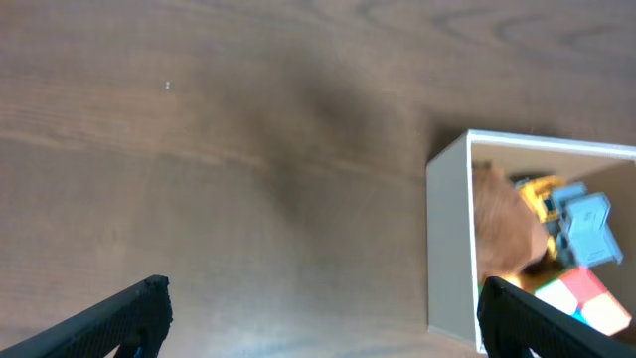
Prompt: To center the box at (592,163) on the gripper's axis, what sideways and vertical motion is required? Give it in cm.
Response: 28.4 centimetres right, 5.9 centimetres down

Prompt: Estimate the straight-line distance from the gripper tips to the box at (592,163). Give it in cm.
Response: around 37.5 centimetres

